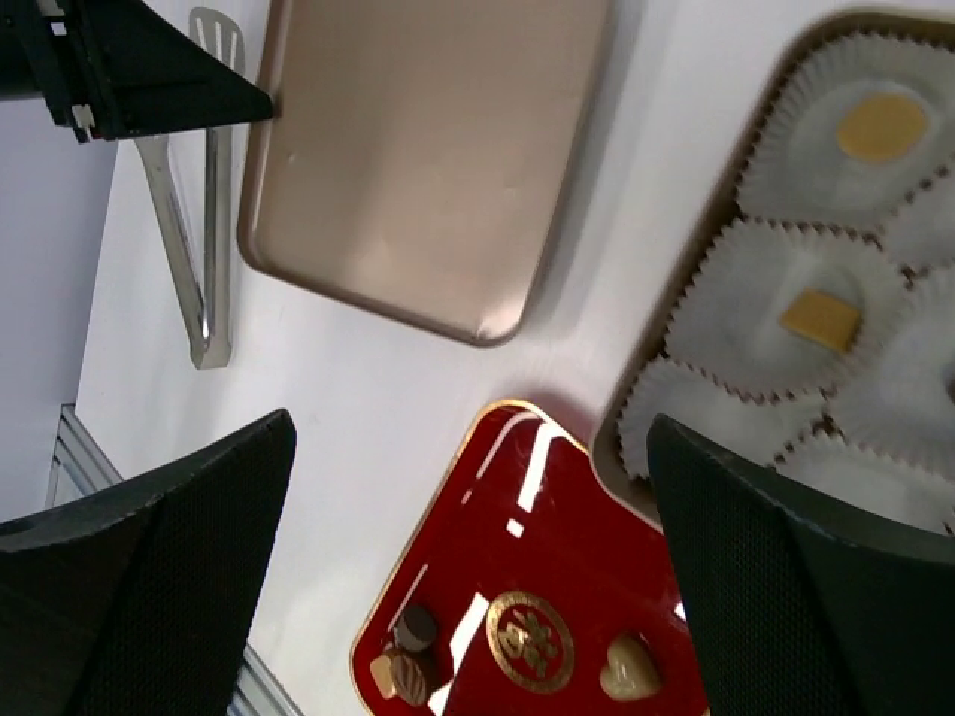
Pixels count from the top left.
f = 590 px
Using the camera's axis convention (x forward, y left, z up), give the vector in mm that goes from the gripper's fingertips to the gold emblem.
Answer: (168, -30, -135)
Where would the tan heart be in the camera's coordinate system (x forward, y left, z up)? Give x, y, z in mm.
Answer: (274, -71, -152)
